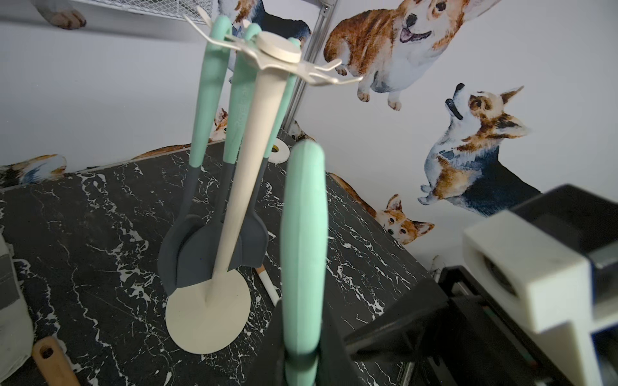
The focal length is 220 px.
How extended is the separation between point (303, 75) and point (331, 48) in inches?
27.07

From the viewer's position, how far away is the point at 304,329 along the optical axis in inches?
2.57

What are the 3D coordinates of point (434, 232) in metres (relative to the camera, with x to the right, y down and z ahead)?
(0.403, 0.125, 0.659)

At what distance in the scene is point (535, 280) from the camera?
0.232 feet

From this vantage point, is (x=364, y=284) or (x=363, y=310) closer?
(x=363, y=310)

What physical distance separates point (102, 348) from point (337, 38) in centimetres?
84.3

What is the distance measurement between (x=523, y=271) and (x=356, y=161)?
702mm

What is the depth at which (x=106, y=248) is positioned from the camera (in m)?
0.38

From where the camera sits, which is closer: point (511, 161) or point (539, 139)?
point (539, 139)

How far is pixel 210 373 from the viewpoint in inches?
12.90

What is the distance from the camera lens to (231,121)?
182 millimetres

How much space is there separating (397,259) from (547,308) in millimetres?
626

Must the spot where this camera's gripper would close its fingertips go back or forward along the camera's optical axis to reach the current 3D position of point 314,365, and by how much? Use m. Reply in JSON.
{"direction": "back", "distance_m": 0.028}

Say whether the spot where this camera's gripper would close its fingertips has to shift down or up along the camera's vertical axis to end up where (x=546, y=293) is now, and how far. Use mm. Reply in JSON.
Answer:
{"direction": "up", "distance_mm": 18}

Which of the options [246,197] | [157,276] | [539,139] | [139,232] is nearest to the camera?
[246,197]

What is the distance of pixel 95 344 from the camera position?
11.84 inches

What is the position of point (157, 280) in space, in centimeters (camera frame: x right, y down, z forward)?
(-25.2, 15.1, 37.6)

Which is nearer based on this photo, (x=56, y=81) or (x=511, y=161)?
(x=56, y=81)

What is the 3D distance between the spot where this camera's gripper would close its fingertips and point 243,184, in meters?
0.11

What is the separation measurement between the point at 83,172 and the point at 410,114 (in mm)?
799

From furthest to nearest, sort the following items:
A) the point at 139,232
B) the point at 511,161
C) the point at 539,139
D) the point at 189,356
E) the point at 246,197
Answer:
the point at 511,161 > the point at 539,139 > the point at 139,232 > the point at 189,356 > the point at 246,197

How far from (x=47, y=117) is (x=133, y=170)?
0.15 meters

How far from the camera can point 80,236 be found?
371 mm

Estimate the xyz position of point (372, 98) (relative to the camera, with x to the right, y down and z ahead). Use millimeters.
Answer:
(214, -258, 659)

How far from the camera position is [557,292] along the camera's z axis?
69mm

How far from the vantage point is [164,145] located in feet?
1.84

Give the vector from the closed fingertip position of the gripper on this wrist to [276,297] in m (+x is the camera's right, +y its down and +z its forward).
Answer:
(-0.052, 0.151, 0.331)
